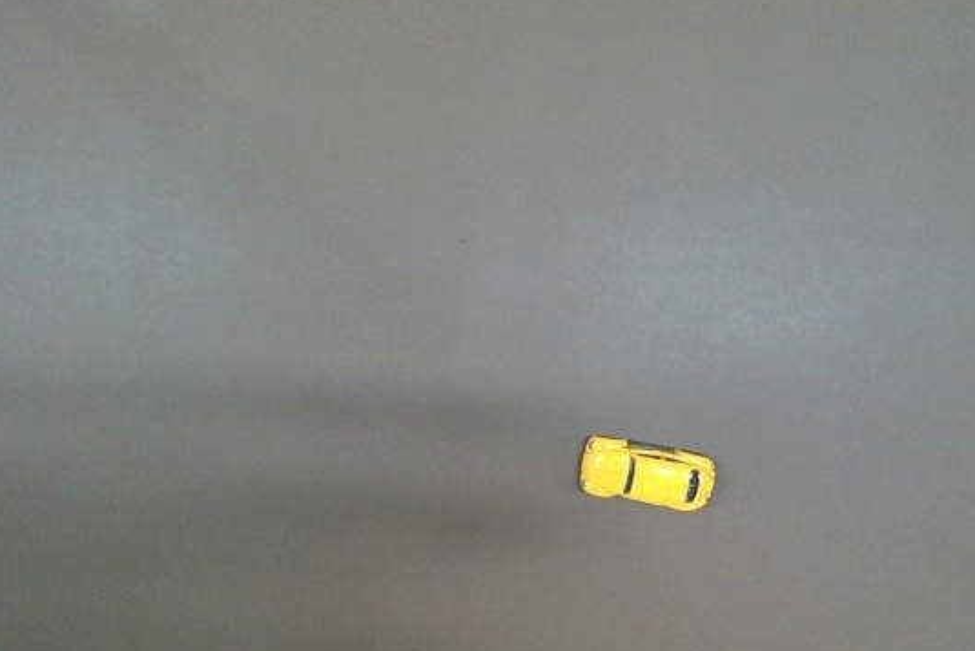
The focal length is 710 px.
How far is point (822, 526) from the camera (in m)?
0.583
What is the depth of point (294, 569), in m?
0.600
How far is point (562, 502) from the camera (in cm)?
58.7
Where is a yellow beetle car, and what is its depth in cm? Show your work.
Position in the image: (618, 467)
Opposite edges: (583, 463), (714, 484)
Apparent span = sqrt((714 - 583)^2 + (484 - 463)^2) = 133 px
Real span ≈ 10.6 cm
Distance from the camera = focal length * real span / apparent span = 710 * 10.6 / 133 = 56.6 cm
